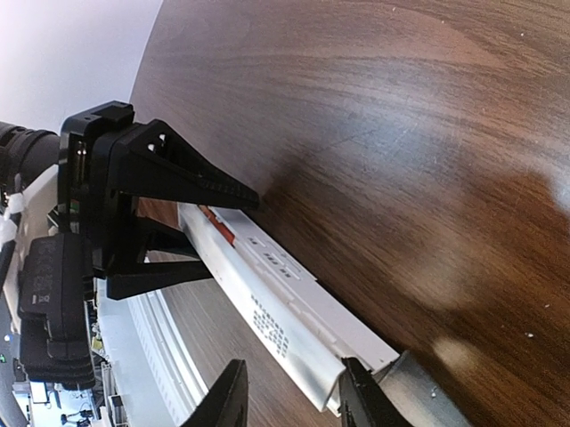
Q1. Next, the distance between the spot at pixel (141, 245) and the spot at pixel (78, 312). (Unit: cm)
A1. 9.9 cm

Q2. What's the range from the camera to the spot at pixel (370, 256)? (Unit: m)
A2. That's 0.117 m.

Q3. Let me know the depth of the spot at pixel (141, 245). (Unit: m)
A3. 0.164 m, roughly.

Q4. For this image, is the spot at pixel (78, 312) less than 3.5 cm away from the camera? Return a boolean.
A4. false

